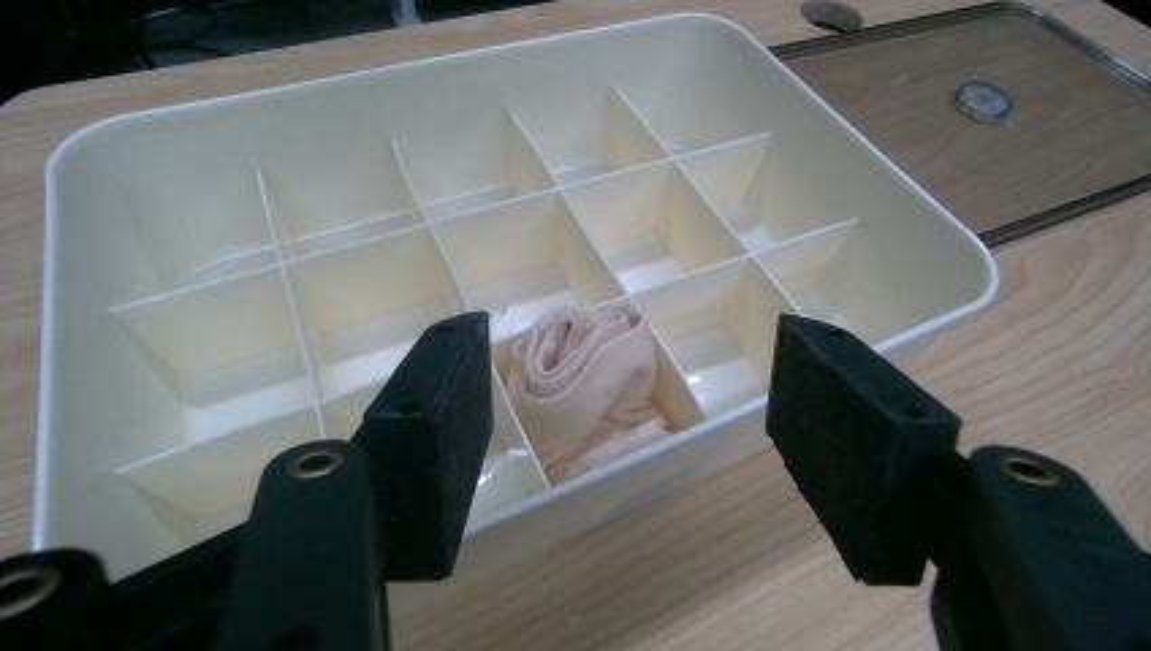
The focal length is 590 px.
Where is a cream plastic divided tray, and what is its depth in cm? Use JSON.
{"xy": [82, 215], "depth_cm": 20.8}
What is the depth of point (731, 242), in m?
0.247
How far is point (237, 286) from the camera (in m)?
0.217
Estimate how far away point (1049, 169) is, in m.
0.363
